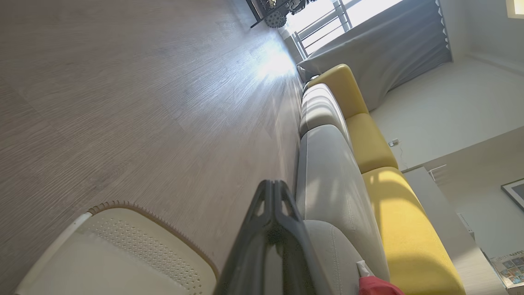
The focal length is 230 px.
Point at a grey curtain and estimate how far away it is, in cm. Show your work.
Pixel: (381, 51)
Opposite edges: (361, 23), (399, 84)
Apparent span = sqrt((399 - 361)^2 + (84 - 23)^2) = 72 px
Actual span ≈ 111.0 cm
Depth = focal length * actual span / apparent span = 230 * 111.0 / 72 = 354.6 cm
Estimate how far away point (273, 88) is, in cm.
191.5
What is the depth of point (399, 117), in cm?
301.4
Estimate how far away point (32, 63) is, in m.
0.443
